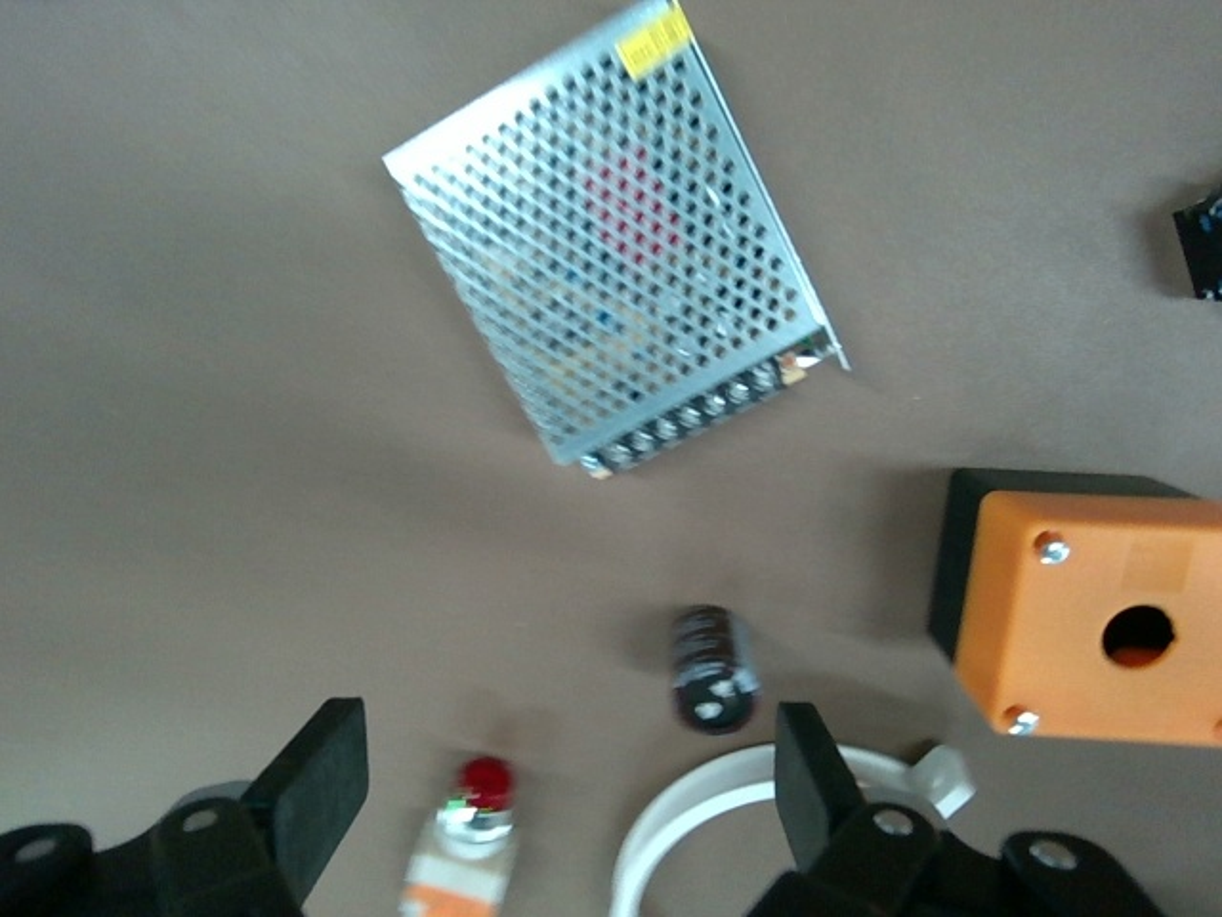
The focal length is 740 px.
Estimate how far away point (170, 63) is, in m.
0.256
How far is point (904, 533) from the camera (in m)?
0.283
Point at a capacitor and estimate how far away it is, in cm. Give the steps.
Location: (713, 669)
Edges: (673, 672), (753, 668)
Apparent span = √((753 − 673)² + (672 − 668)²) = 80 px
Physical span ≈ 2.8 cm
Depth = focal length × physical span / apparent span = 740 × 2.8 / 80 = 25.9 cm
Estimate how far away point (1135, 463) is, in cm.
27.1
